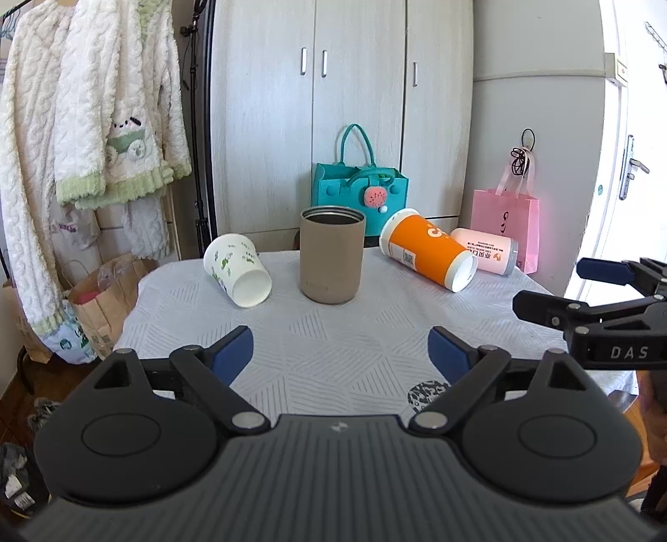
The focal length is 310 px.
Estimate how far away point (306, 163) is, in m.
1.041
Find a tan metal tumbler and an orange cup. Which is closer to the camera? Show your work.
Tan metal tumbler: at (332, 232), depth ≈ 33.1 cm
Orange cup: at (408, 238), depth ≈ 44.3 cm
Compare the depths: 33.1 < 44.3
Closer: tan metal tumbler
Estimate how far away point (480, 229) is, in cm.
110.9
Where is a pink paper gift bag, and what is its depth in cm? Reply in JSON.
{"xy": [505, 213], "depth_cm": 99.6}
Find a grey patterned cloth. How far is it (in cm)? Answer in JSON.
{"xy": [357, 356], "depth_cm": 29.4}
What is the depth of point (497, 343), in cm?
31.1
